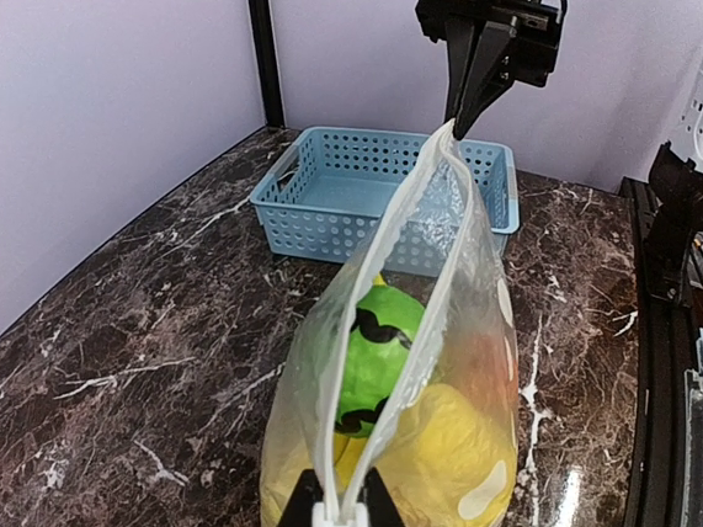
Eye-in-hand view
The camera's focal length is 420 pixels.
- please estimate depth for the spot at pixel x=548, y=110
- roughly 64.0 cm
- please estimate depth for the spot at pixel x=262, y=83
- roughly 83.0 cm
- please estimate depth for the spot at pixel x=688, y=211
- roughly 37.8 cm
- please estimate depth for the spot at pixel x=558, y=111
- roughly 63.2 cm
